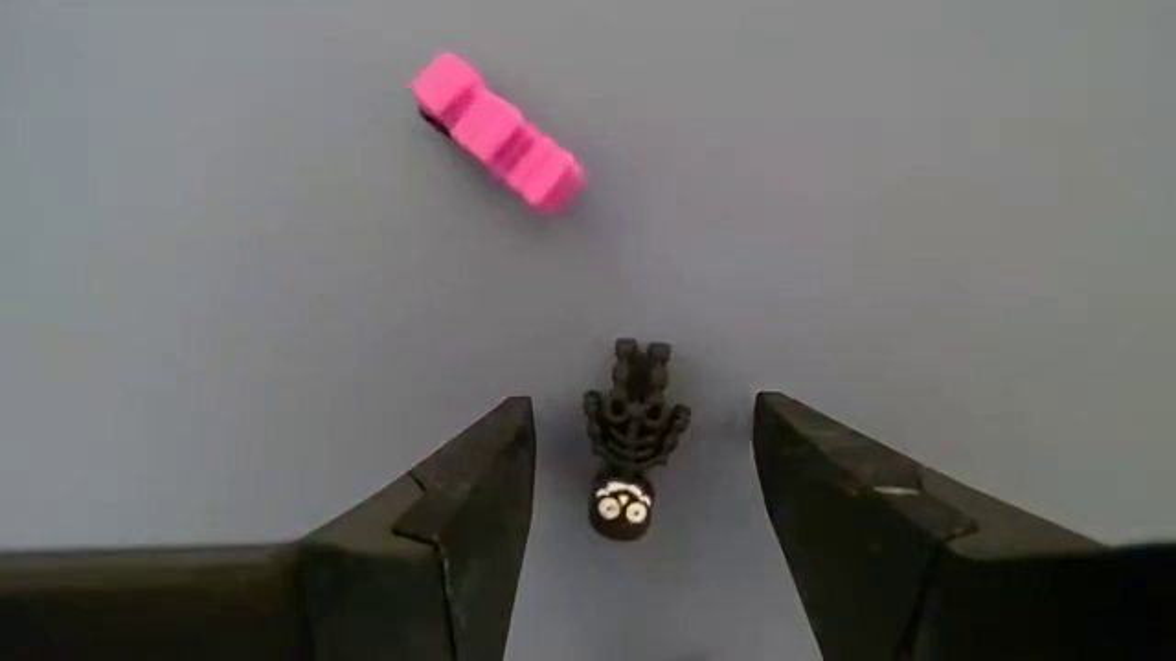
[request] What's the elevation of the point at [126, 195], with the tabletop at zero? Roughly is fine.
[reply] Its height is 0 centimetres.
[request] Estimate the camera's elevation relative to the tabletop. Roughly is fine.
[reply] It's 11 centimetres up.
